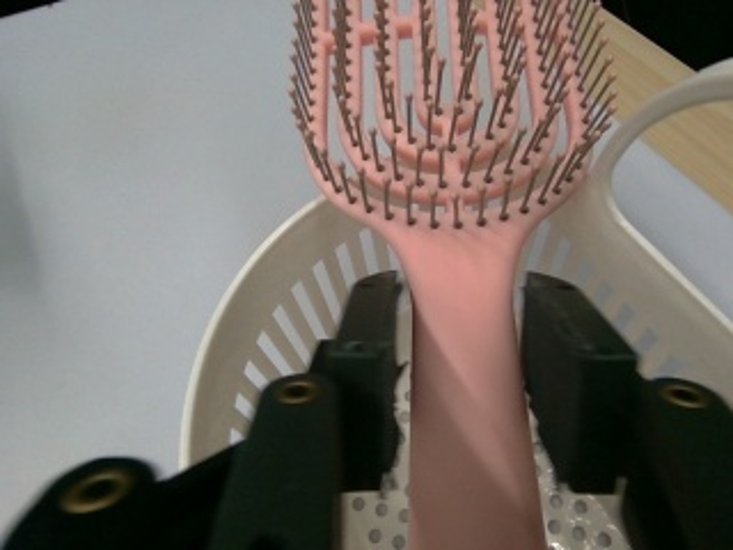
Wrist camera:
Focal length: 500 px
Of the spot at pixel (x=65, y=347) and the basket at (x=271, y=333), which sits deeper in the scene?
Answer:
the spot at pixel (x=65, y=347)
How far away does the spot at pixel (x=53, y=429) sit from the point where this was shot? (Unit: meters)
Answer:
0.211 meters
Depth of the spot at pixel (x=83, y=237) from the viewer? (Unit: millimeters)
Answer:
263 millimeters
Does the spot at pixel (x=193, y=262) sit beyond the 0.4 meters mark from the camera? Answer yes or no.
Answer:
no
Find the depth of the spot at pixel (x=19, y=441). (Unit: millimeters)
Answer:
210 millimeters
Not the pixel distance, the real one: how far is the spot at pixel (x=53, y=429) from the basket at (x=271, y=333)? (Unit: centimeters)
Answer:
15.6 centimeters
